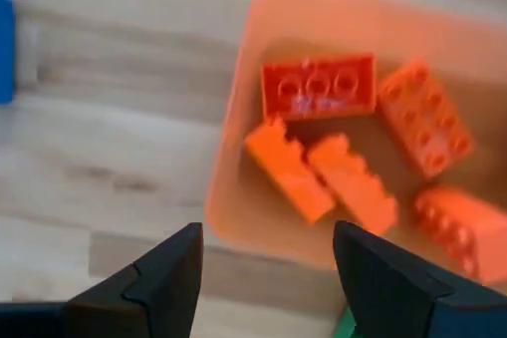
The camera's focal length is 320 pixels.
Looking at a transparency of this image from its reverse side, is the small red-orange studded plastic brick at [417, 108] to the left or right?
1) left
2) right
1
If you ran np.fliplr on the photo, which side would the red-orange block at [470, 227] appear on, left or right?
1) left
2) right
1
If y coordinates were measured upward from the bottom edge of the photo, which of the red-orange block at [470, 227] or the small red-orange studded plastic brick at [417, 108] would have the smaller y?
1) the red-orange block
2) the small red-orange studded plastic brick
1
